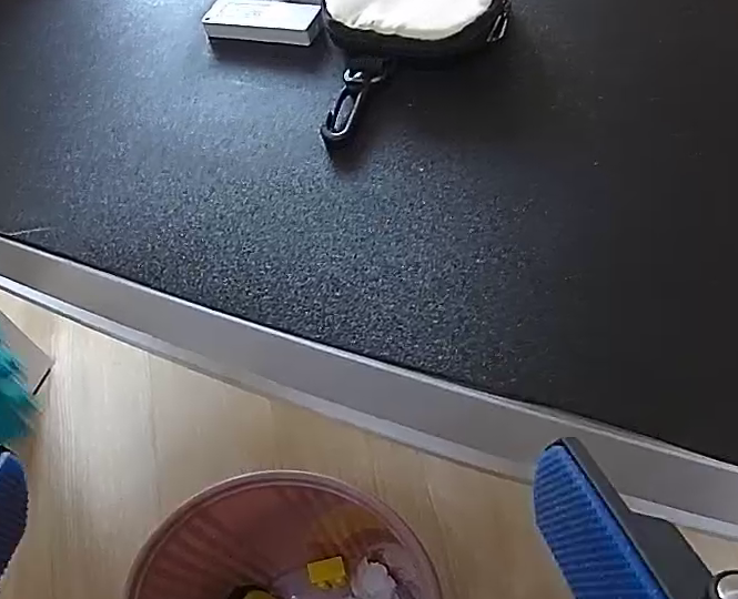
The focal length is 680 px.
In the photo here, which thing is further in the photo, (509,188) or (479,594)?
(479,594)

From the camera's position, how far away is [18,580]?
61.7cm

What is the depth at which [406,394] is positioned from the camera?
20.9 centimetres

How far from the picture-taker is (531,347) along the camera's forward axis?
0.656 ft

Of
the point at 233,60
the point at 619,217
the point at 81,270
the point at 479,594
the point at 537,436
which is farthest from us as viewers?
the point at 479,594

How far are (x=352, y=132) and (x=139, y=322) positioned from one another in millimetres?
109

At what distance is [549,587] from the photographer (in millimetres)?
562

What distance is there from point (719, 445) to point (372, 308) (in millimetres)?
115

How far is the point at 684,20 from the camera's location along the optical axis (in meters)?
0.268

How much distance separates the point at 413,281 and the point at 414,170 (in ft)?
0.154

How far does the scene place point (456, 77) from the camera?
0.264 meters

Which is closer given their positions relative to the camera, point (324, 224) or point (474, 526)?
point (324, 224)

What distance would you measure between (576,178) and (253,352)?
12.7cm

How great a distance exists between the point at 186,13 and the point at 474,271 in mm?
212

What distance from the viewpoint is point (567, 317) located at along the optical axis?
0.667 feet

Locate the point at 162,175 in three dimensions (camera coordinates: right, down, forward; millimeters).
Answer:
(-81, -49, 259)

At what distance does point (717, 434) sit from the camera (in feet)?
0.580

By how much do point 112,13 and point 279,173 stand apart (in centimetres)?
17.5

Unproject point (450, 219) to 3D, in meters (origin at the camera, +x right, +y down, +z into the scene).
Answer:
(0.028, -0.027, 0.228)

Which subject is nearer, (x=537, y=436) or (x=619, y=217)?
(x=537, y=436)

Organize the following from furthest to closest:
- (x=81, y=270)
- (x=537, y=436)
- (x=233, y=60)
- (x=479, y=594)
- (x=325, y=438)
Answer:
1. (x=325, y=438)
2. (x=479, y=594)
3. (x=233, y=60)
4. (x=81, y=270)
5. (x=537, y=436)

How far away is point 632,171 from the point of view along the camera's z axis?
228 millimetres

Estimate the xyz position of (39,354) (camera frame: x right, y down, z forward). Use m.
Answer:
(-0.379, 0.067, 0.723)
